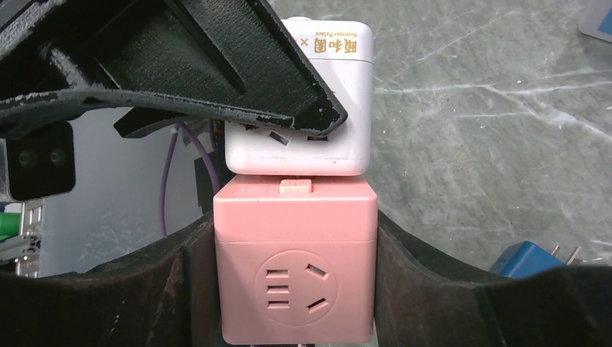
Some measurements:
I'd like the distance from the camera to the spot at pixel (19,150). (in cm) About 14.8 centimeters.
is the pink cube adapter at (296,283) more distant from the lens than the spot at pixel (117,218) Nope
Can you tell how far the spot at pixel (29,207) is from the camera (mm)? 599 millimeters, roughly.
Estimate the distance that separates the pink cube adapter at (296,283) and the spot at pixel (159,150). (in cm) About 42.2 centimeters.
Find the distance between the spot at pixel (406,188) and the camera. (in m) 0.304 meters or so.
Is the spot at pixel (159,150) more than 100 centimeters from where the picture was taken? Nope
